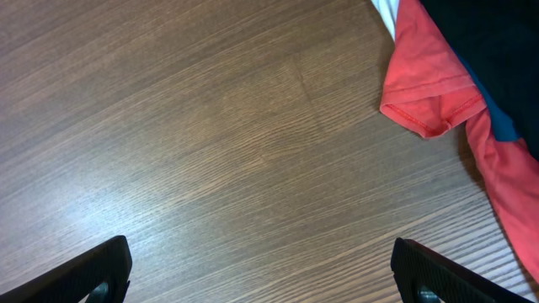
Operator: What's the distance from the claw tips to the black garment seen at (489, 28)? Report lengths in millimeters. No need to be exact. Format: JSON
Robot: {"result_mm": 330}
